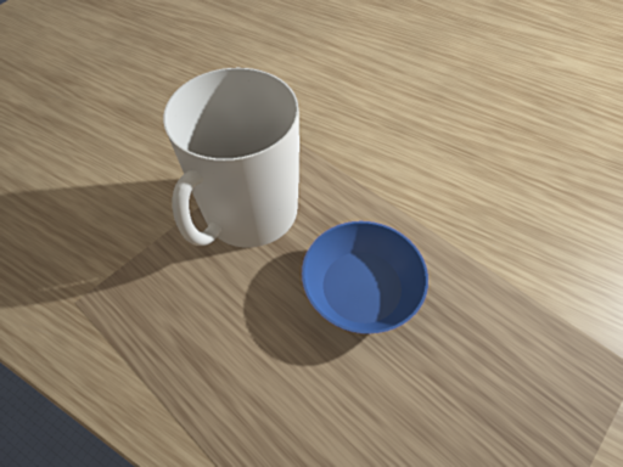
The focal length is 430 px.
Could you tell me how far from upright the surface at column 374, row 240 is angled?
35°
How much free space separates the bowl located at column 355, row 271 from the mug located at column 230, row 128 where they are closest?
3.3 cm
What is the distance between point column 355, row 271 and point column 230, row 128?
15.1 cm
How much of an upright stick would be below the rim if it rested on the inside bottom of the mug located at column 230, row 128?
10.0 cm
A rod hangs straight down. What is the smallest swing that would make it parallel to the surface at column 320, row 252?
31°
